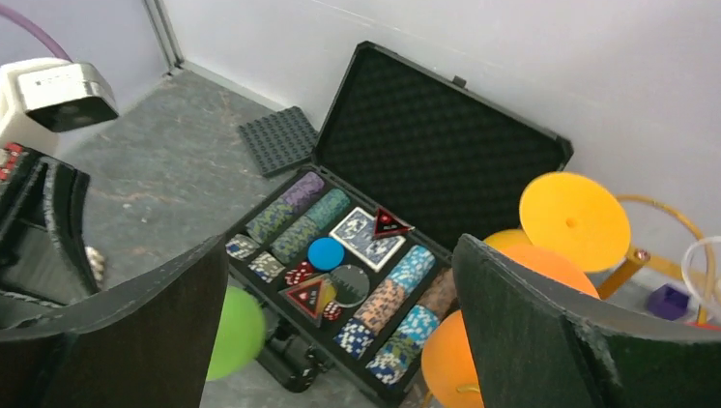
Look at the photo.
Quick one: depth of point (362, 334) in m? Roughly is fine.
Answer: 0.52m.
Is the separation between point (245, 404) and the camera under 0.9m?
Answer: Yes.
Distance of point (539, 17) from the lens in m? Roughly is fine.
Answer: 0.49m.
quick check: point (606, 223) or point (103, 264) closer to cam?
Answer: Point (606, 223).
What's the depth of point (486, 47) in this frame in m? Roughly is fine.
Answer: 0.55m.
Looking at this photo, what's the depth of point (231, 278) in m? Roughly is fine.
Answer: 0.61m.
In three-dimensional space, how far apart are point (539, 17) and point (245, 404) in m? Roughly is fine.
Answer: 0.59m.
